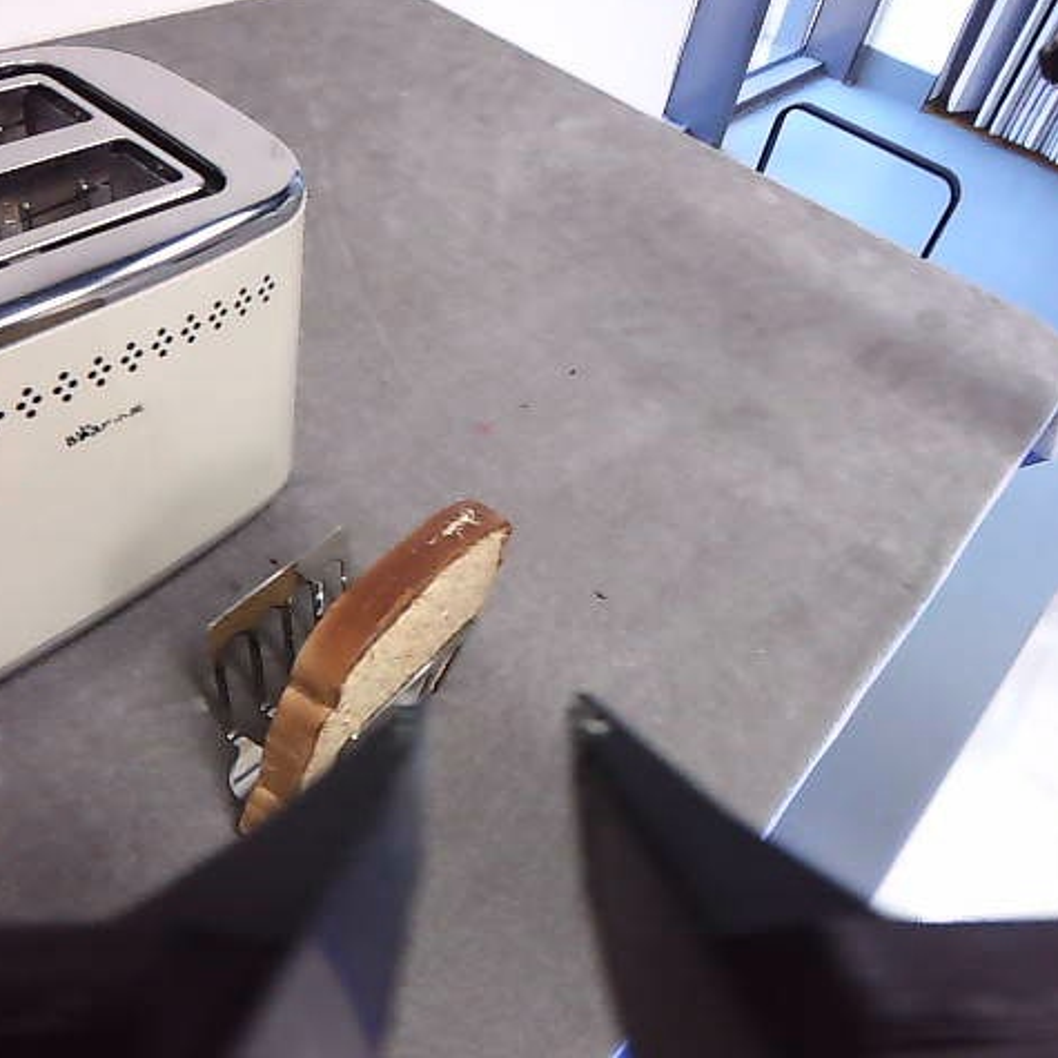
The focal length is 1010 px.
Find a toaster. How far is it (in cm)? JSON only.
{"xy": [18, 393], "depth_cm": 32.6}
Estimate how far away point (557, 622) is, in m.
0.502
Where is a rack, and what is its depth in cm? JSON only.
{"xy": [268, 624], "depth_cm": 46.6}
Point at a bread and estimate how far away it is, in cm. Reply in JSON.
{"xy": [406, 624], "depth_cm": 32.6}
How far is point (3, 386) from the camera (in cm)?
31.9
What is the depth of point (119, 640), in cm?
44.8
